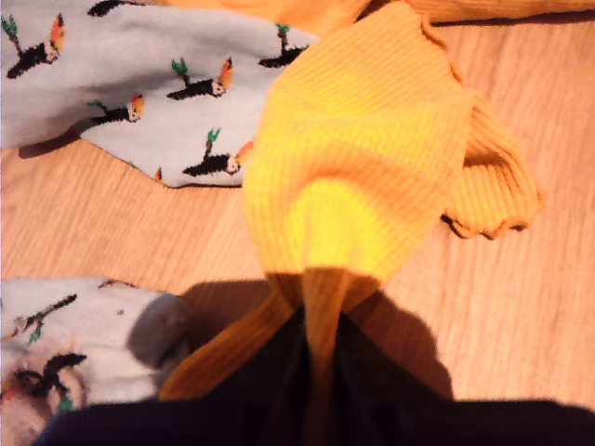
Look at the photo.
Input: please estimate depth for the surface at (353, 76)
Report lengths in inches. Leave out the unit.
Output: 5.6
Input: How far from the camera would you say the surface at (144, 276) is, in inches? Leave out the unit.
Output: 6.3
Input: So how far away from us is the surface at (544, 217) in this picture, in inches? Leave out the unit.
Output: 5.6
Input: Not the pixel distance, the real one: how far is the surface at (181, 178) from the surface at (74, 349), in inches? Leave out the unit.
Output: 2.8
